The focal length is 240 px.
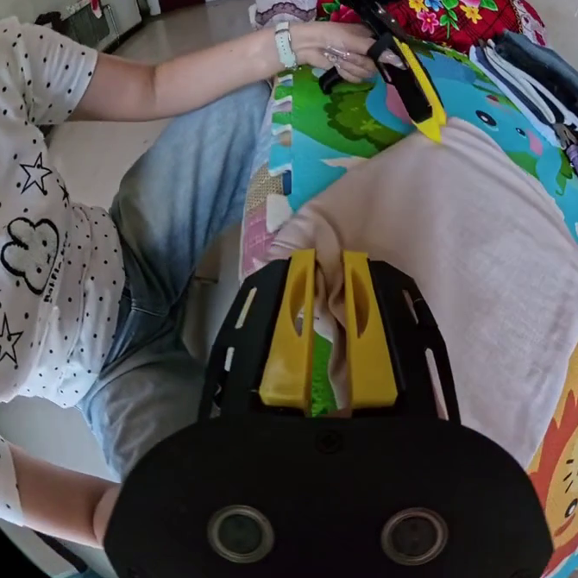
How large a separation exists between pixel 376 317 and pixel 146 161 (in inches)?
19.12

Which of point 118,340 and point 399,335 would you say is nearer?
point 399,335

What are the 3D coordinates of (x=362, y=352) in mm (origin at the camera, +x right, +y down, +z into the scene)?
(22, 20, 71)

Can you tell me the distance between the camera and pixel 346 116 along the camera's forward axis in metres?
0.281

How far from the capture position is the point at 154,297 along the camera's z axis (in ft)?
1.543

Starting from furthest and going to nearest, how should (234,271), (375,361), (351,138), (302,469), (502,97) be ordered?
(234,271)
(502,97)
(351,138)
(375,361)
(302,469)

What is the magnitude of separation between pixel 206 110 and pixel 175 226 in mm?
219

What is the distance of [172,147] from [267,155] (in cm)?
20.8

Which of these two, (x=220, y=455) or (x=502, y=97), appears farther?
(x=502, y=97)

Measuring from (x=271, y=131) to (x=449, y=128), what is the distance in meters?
0.236

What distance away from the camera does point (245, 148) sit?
0.410 m

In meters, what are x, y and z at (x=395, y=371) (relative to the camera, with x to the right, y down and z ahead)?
(0.030, 0.025, 0.065)

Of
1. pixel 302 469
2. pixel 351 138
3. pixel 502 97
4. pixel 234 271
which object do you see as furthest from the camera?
pixel 234 271

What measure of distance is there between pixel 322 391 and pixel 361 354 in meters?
0.130

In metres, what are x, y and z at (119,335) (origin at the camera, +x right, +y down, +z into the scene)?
(-0.300, 0.088, 0.374)

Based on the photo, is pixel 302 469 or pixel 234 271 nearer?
pixel 302 469

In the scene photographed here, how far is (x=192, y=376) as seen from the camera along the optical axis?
432mm

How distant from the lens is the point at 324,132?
0.274 metres

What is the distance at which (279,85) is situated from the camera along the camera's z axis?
324mm

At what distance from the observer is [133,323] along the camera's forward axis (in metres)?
0.397

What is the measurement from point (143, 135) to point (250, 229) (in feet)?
4.742

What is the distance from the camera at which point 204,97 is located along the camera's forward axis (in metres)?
0.294

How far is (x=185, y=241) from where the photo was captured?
18.69 inches
